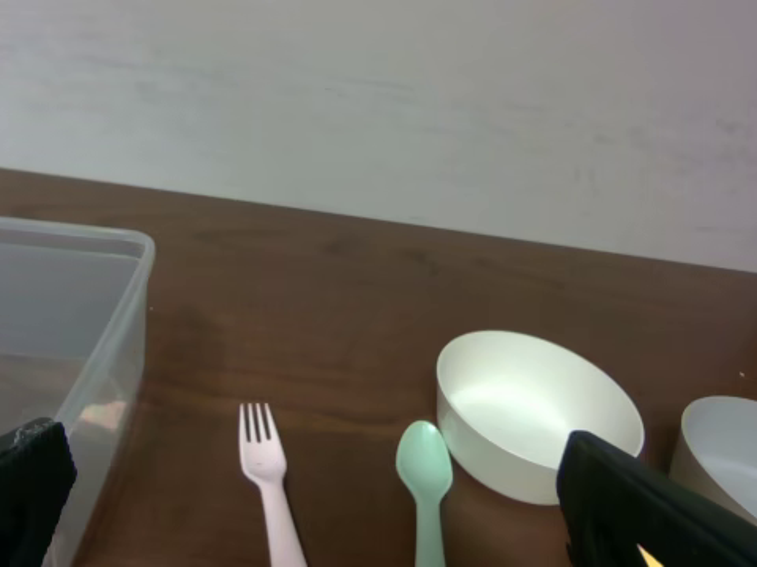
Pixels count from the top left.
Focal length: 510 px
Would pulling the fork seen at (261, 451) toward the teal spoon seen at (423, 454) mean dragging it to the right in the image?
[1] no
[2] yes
2
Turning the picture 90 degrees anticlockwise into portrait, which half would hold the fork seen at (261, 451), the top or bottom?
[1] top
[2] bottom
2
